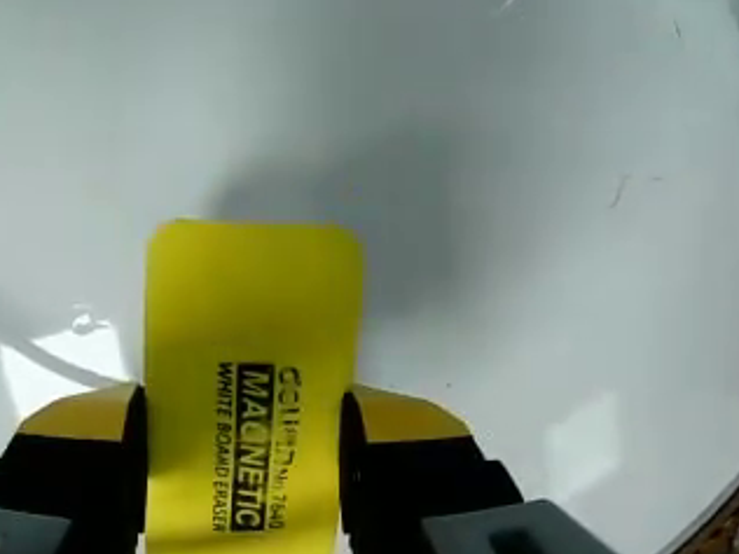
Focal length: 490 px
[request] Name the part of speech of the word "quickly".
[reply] Adverb
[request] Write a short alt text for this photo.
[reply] A yellow magnetic whiteboard eraser sits between two black and yellow gripper fingers above a glossy white surface.
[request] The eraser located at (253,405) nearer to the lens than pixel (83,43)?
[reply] yes
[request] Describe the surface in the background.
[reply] A glossy white surface with a few faint marks
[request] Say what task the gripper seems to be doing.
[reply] Gripping a whiteboard eraser, perhaps to wipe the surface
